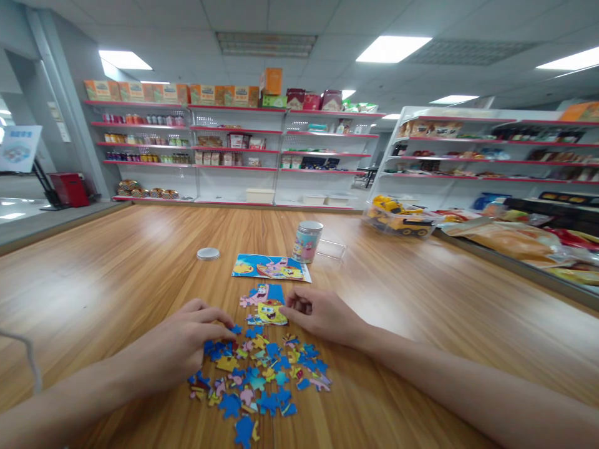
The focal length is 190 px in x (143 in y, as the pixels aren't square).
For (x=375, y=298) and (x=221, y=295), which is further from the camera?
(x=375, y=298)

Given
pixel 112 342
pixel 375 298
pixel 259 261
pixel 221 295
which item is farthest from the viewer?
pixel 259 261

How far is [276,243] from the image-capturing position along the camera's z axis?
561 millimetres

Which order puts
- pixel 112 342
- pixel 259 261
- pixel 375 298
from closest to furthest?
pixel 112 342 → pixel 375 298 → pixel 259 261

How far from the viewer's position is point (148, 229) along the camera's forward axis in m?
0.52

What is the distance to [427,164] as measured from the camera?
3319 mm

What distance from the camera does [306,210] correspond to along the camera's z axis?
3.068 ft

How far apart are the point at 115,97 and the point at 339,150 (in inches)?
111.73

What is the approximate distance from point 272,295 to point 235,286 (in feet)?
0.24

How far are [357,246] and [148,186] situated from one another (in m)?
3.21

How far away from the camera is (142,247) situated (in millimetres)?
424

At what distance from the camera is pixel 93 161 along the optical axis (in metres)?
2.02

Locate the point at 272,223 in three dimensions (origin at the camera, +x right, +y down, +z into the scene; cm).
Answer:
(-10.2, -0.7, 72.4)

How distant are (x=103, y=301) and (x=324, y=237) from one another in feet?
1.93

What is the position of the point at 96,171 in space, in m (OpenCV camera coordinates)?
(-2.782, -0.987, 2.112)

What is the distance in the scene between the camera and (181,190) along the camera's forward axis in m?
2.69

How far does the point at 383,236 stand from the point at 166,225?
73.9 centimetres

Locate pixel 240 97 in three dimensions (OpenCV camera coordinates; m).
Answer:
(-0.648, -1.881, 2.044)

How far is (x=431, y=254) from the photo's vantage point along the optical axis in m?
0.65

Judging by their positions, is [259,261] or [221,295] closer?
[221,295]

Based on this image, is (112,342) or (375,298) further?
(375,298)

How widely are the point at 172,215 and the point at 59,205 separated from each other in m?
3.12

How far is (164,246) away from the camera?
1.478 feet
